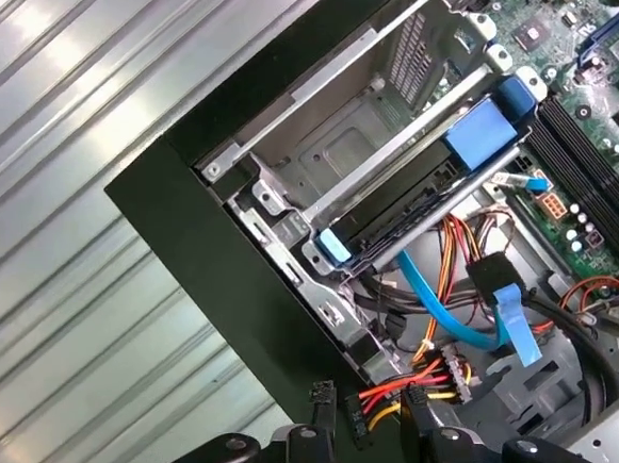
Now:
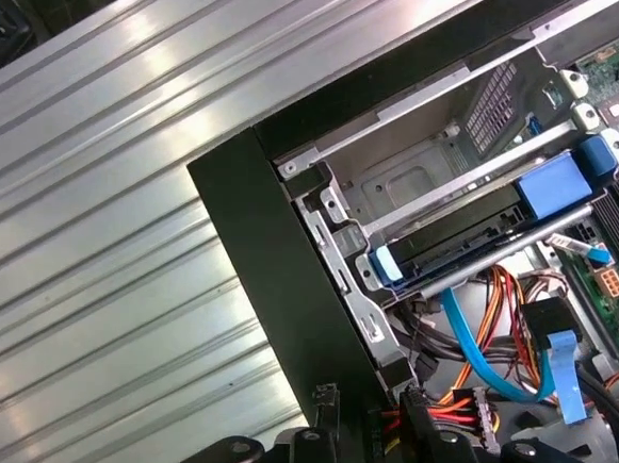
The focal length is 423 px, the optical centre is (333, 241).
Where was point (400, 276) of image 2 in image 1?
[348, 255]
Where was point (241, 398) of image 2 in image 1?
[227, 392]
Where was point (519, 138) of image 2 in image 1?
[444, 81]
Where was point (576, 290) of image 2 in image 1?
[523, 218]
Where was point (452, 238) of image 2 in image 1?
[392, 206]
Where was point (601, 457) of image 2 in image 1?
[567, 368]
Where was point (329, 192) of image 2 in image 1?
[261, 184]
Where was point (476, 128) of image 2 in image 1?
[400, 79]
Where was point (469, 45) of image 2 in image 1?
[369, 6]
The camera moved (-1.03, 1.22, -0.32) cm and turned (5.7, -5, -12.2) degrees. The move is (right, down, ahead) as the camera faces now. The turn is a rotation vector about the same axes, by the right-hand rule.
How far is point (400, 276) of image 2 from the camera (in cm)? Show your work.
Match in image 1: (348, 255)
Lens distortion: small
Corrected for the turn = (348, 255) rotated by (-5.7, 5, 12.2) degrees = (377, 304)
Shift in y = 304 − 276 = 28 px
Pixels from centre = 304 − 241 = 63 px
Depth = (focal length × move down − pixels from centre × move ahead) / shift = (423 × 1.22 − 63 × (-0.32)) / 28 = (516.06 − (-20.16)) / 28 = 536.22 / 28 = 19.2 cm
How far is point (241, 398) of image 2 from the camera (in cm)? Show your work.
Match in image 1: (227, 392)
Lens distortion: small
Corrected for the turn = (227, 392) rotated by (-5.7, 5, 12.2) degrees = (228, 414)
Shift in y = 414 − 398 = 16 px
Pixels from centre = 414 − 241 = 173 px
Depth = (focal length × move down − pixels from centre × move ahead) / shift = (423 × 1.22 − 173 × (-0.32)) / 16 = (516.06 − (-55.36)) / 16 = 571.42 / 16 = 35.7 cm
